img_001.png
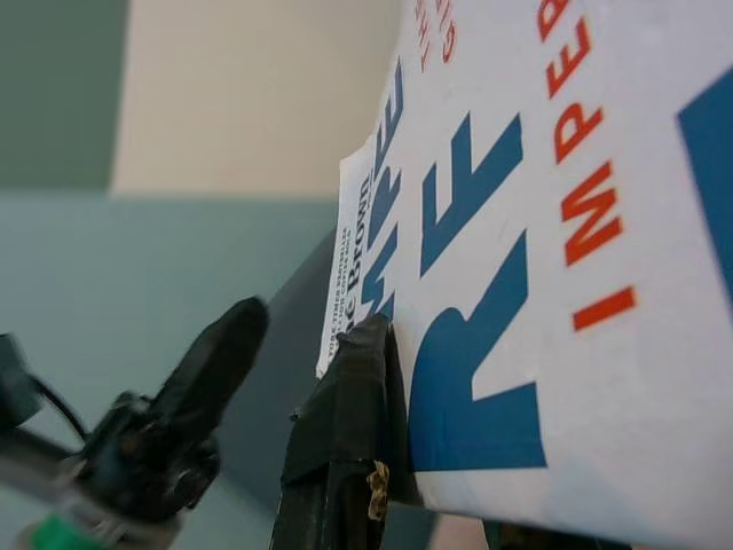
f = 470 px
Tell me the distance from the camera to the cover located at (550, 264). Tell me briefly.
Estimated at 2.4 inches.
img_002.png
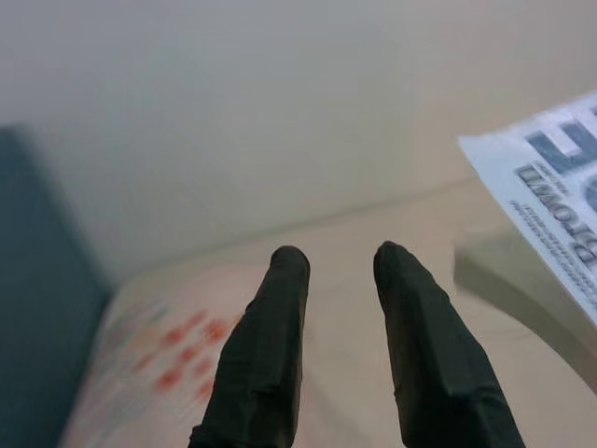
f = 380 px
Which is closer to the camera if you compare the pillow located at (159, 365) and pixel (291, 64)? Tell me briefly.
The pillow located at (159, 365), I think.
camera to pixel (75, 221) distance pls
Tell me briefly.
The camera is 36.5 inches from pixel (75, 221).
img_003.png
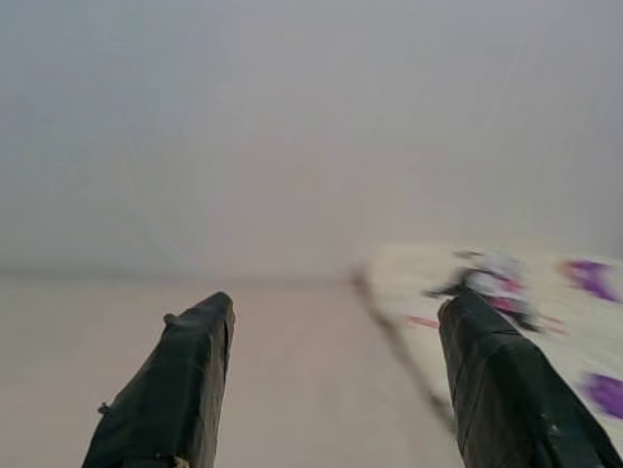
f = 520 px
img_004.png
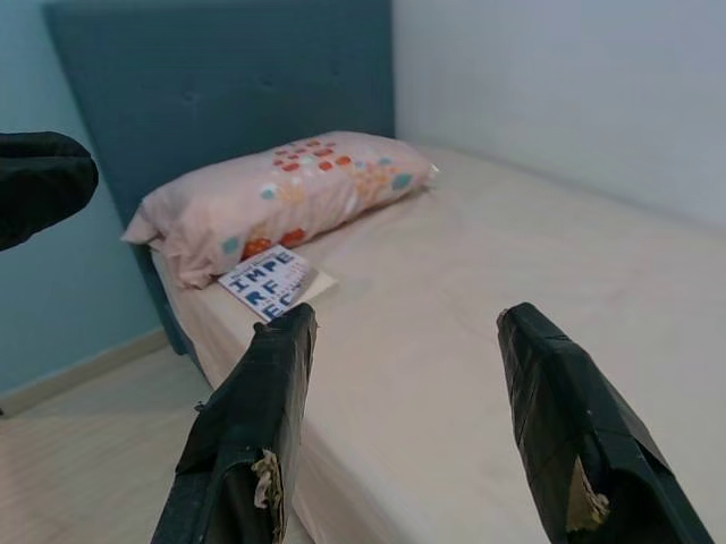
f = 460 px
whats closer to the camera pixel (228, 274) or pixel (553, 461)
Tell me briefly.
Pixel (553, 461), I think.
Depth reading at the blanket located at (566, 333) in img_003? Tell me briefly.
34.6 inches from the camera.
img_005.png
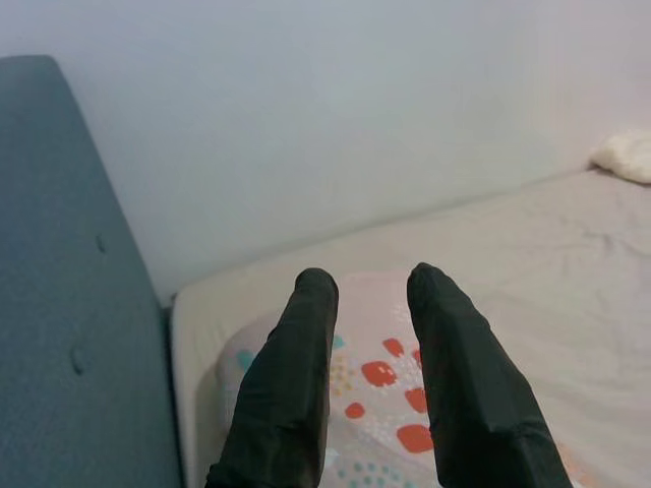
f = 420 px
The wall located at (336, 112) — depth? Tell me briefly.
Around 31.6 inches.
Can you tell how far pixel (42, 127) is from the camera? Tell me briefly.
Pixel (42, 127) sits about 17.2 inches away.
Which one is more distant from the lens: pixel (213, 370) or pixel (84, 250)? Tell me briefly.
That would be pixel (213, 370).
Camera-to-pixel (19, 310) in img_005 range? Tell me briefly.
Approximately 10.8 inches.
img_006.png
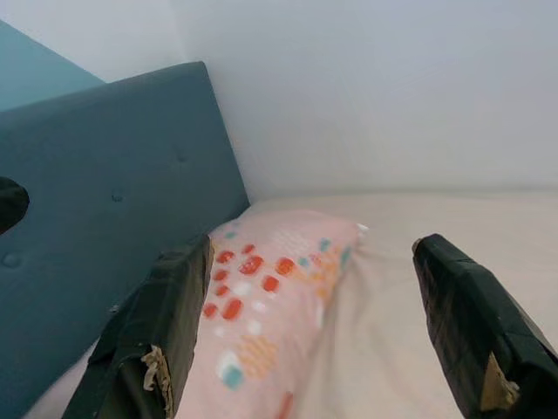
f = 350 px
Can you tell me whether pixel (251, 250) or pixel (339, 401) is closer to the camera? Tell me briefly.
That would be pixel (339, 401).
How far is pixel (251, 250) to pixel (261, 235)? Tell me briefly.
It's about 1.9 inches.
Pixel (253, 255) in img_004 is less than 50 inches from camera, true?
Yep
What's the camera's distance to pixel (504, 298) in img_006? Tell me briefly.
About 2.8 inches.
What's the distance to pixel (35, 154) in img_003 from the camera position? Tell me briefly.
32.8 inches.
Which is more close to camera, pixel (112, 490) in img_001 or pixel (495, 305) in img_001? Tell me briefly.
Pixel (495, 305) in img_001 is closer.
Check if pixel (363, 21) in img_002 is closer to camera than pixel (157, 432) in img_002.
Nope
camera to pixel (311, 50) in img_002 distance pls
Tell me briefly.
The camera is 36.1 inches from pixel (311, 50) in img_002.
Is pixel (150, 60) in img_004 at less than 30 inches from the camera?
Nope
